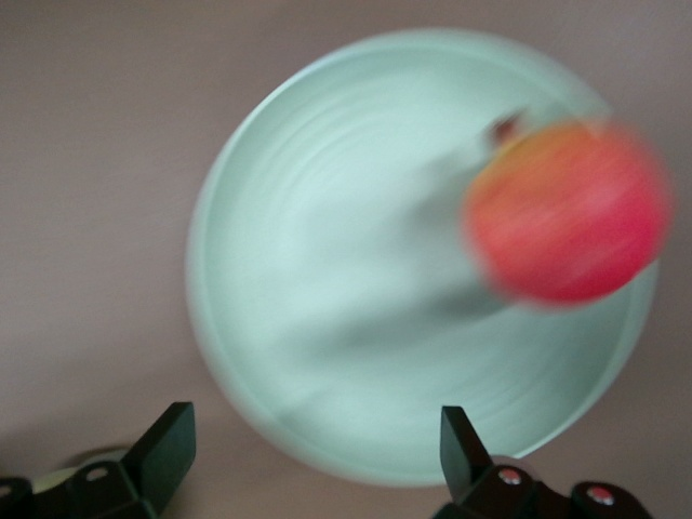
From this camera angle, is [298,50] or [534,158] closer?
[534,158]

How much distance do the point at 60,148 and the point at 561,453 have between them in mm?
341

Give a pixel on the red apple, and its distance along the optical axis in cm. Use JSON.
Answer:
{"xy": [569, 211], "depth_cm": 15.3}

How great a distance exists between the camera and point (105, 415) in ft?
0.840

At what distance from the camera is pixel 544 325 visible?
230mm

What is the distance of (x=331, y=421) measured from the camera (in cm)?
23.7

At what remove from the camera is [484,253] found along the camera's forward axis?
17.2 cm

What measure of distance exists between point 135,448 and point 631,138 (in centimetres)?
26.2

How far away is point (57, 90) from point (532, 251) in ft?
0.848

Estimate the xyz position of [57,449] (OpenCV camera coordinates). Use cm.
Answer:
(-18.3, 11.8, 26.1)

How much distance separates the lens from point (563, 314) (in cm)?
22.7

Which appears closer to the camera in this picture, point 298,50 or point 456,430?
point 456,430

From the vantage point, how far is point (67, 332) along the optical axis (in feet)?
0.819

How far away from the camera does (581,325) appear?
0.733 feet

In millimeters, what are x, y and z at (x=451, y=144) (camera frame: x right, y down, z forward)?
(54, -62, 220)

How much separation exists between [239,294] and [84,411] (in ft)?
0.428

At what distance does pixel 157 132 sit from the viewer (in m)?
0.230
